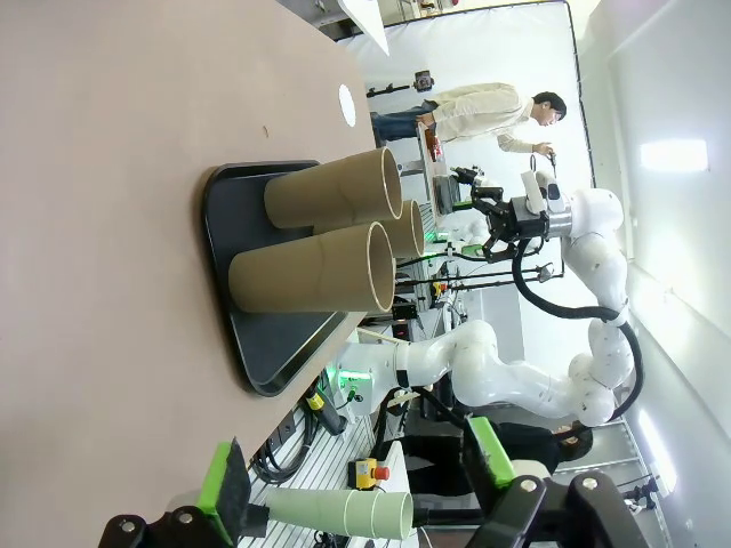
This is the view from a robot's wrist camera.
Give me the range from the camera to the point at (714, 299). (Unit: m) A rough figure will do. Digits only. 2.48
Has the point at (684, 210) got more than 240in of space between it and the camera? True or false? False.
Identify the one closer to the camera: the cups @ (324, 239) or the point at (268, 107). cups @ (324, 239)
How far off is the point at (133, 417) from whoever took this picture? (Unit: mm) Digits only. 279
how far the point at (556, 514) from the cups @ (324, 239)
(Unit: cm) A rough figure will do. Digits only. 33
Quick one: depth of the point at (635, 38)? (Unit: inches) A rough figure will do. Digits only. 114
